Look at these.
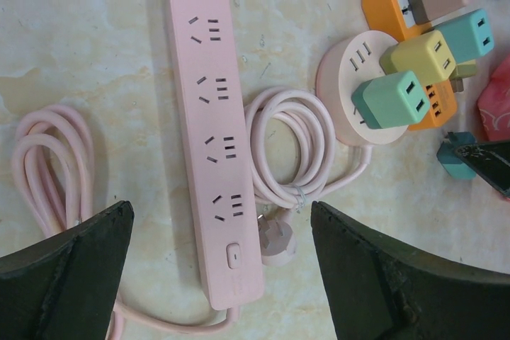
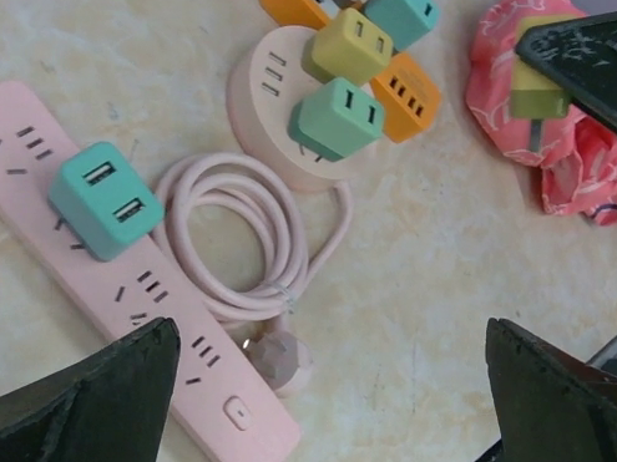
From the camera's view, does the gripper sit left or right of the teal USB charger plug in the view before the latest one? Left.
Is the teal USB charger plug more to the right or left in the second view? Left.
